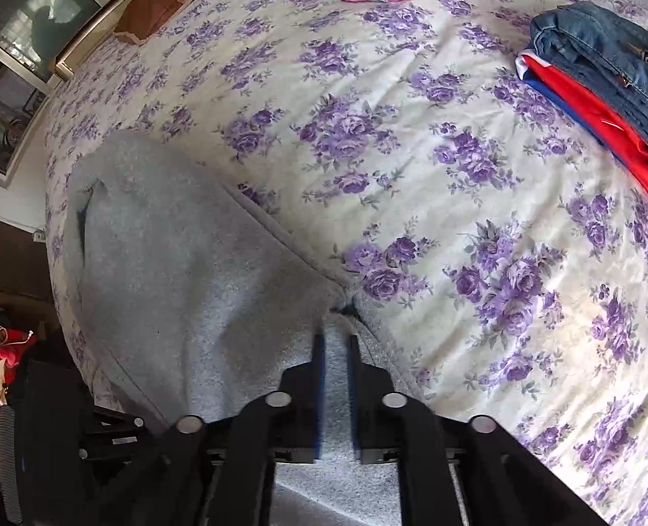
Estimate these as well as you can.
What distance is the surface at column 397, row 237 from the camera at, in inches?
around 6.9 inches
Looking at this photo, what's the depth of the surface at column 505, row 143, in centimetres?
around 16.6 centimetres
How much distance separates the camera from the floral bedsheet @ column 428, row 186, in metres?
around 0.177 metres
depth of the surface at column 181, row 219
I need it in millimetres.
around 155 millimetres
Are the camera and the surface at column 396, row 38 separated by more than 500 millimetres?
no
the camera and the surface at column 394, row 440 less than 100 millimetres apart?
yes
